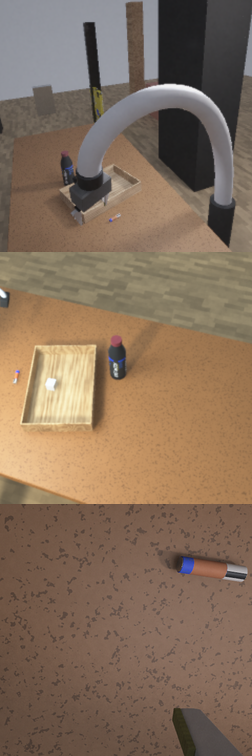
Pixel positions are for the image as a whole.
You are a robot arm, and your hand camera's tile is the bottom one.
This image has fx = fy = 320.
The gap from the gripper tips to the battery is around 6 in.
